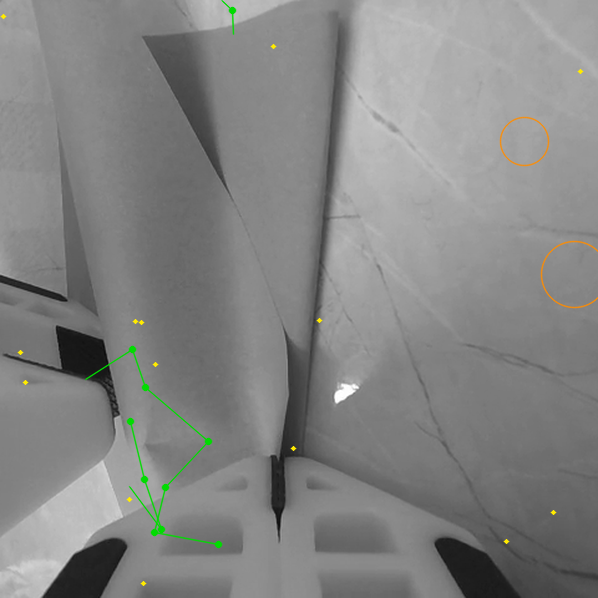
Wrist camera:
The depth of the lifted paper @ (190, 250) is 4 inches.
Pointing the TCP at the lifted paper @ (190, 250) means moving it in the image up.
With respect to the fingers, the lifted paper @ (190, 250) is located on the left.
